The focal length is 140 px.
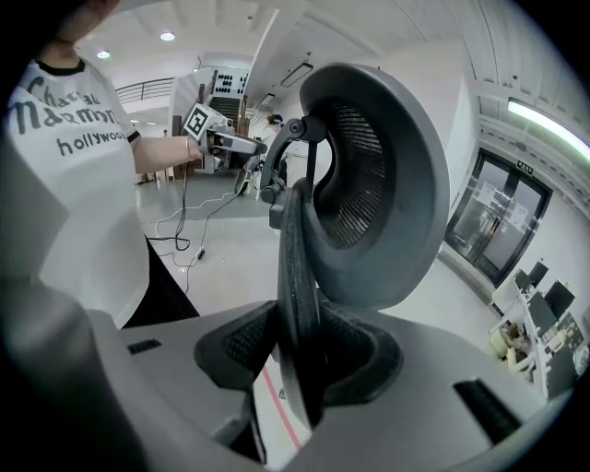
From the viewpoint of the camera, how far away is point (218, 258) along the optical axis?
56.11 inches

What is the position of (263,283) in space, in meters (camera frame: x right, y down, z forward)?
(-0.347, 0.466, 1.274)

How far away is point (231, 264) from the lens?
1.398 metres

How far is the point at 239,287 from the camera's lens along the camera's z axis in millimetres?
1202

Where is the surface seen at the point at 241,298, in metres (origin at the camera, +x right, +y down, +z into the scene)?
(-0.516, 0.560, 1.119)

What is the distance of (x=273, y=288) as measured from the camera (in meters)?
1.252

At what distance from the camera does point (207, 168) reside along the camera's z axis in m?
0.297

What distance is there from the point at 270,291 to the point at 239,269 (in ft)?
1.377

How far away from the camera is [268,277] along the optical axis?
52.75 inches

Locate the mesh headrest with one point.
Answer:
(387, 175)

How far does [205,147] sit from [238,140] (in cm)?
8.3

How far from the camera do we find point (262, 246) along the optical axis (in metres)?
1.651

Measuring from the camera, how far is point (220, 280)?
3.996ft
